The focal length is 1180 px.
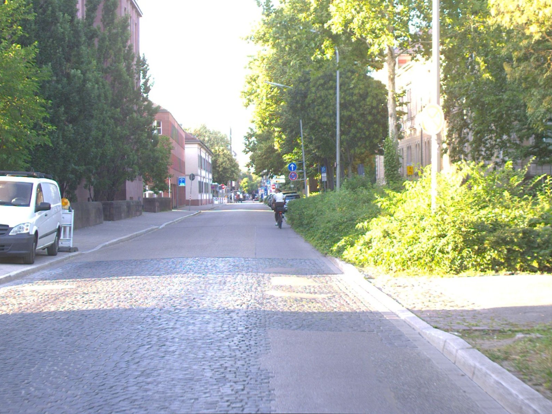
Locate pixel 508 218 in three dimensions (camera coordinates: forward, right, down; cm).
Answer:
(2194, 429, 21)

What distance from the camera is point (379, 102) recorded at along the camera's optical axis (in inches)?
2377

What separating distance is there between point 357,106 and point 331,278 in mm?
40961

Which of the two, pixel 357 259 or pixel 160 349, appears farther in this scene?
pixel 357 259

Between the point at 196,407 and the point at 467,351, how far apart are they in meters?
3.04

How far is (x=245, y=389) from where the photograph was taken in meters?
8.72

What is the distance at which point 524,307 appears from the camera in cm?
1446

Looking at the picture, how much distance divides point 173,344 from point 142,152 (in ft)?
178

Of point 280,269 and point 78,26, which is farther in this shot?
point 78,26

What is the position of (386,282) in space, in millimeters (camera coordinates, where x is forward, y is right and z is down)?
(19008, 1780, 1206)

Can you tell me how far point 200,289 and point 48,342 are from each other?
617cm

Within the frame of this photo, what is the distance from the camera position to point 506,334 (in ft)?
40.0

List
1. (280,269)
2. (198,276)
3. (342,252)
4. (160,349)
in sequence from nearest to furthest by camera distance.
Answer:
(160,349) < (198,276) < (280,269) < (342,252)

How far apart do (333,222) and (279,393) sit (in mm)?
23145

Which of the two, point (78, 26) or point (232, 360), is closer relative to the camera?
point (232, 360)

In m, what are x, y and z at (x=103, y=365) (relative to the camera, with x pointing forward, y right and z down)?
(9.86, -1.44, 1.32)

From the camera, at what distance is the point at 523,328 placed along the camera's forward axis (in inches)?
499

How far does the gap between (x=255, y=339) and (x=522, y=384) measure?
363 cm

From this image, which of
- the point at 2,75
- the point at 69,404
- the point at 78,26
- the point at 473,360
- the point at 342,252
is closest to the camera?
the point at 69,404

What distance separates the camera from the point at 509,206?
22.7 m

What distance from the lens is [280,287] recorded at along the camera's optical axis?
18141mm

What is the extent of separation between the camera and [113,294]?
17.0 m

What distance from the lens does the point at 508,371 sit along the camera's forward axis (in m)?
8.83
